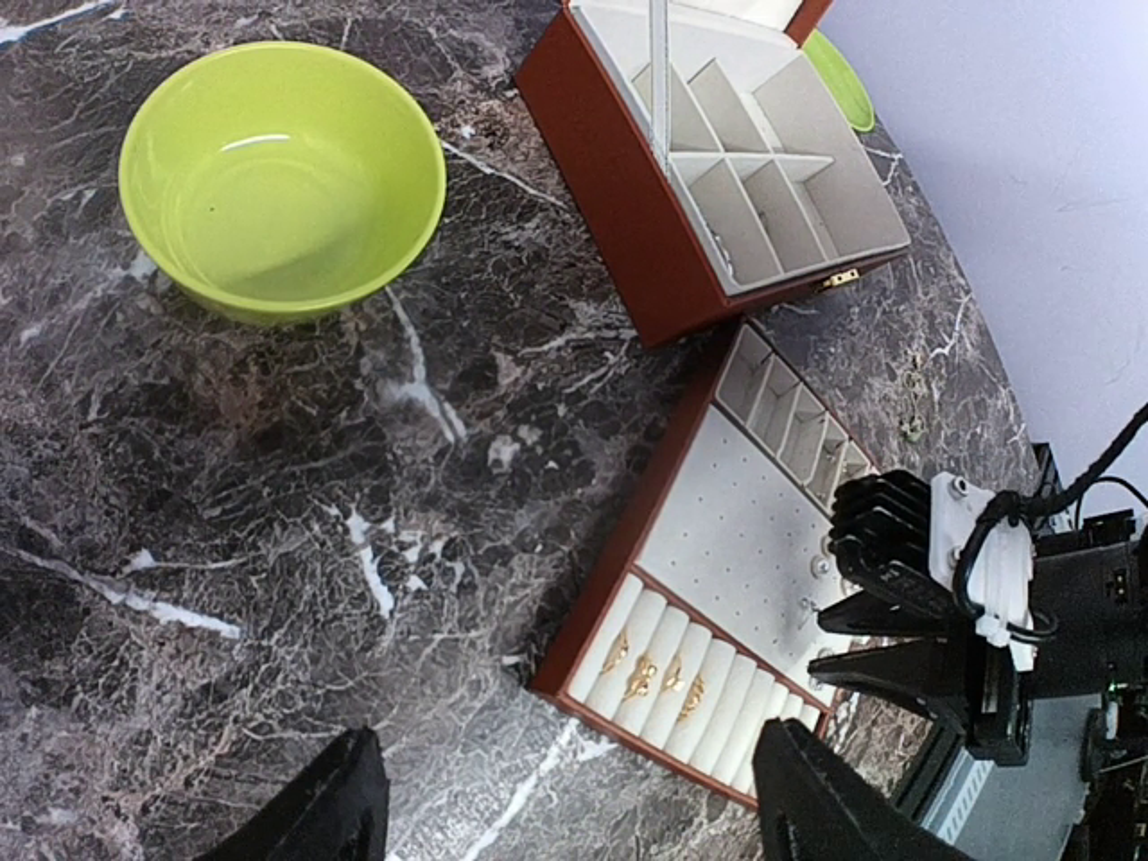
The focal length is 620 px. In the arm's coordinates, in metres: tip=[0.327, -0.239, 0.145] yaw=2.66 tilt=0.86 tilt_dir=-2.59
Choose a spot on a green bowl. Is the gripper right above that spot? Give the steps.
Green bowl: at (284, 169)
Spot straight below the gripper: (381, 679)
Gap right in the picture ≈ -0.060 m
Gap up in the picture ≈ 0.188 m
Picture right, in the arm's axes = (cos(yaw), sin(yaw)) = (cos(2.66), sin(2.66)) = (-0.886, 0.463)
Picture up, in the arm's axes = (-sin(yaw), cos(yaw)) = (-0.463, -0.886)
Move = gap right × picture right + gap up × picture up = -0.060 × (-0.886, 0.463) + 0.188 × (-0.463, -0.886) = (-0.034, -0.194) m
Goal = tip + move = (0.327, -0.239) + (-0.034, -0.194) = (0.293, -0.433) m
Length of the move = √((-0.034)² + (-0.194)²) = 0.197 m
Lined up (within 0.02 m)? 0.197 ≥ 0.02, so no
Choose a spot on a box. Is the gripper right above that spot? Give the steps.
Box: at (779, 207)
Spot straight below the gripper: (381, 679)
Gap right in the picture ≈ 0.215 m
Gap up in the picture ≈ 0.258 m
Picture right, in the arm's axes = (cos(yaw), sin(yaw)) = (cos(2.66), sin(2.66)) = (-0.886, 0.463)
Picture up, in the arm's axes = (-sin(yaw), cos(yaw)) = (-0.463, -0.886)
Move = gap right × picture right + gap up × picture up = 0.215 × (-0.886, 0.463) + 0.258 × (-0.463, -0.886) = (-0.310, -0.129) m
Goal = tip + move = (0.327, -0.239) + (-0.310, -0.129) = (0.017, -0.368) m
Length of the move = √((-0.310)² + (-0.129)²) = 0.336 m
Lined up (within 0.02 m)? 0.336 ≥ 0.02, so no
